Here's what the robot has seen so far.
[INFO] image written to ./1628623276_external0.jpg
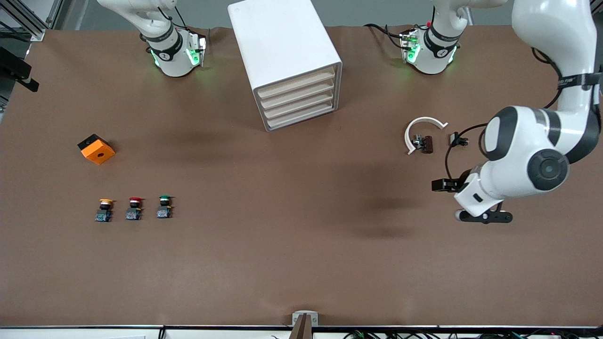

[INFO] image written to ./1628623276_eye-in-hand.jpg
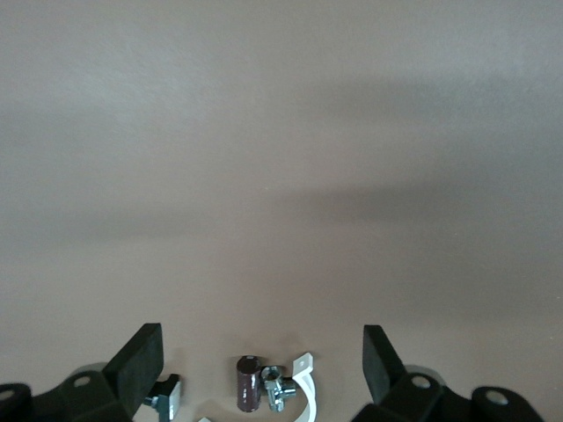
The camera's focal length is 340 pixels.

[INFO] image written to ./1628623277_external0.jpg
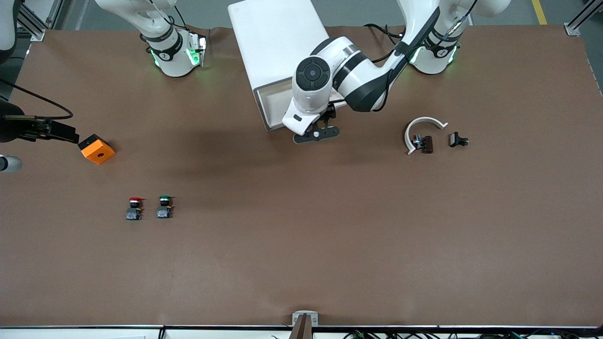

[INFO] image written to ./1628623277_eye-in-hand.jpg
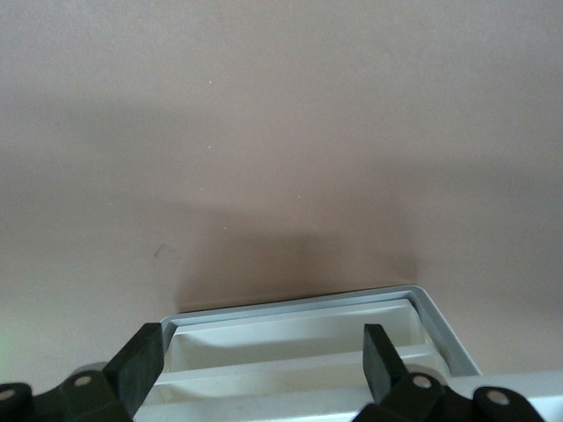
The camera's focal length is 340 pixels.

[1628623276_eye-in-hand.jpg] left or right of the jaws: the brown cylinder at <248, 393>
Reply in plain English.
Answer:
Going by the photo, left.
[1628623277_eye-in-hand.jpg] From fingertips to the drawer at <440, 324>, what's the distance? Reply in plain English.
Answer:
Something like 8.0 in.
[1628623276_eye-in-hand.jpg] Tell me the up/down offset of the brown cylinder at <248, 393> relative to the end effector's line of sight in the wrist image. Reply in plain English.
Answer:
It's 6.6 in down.
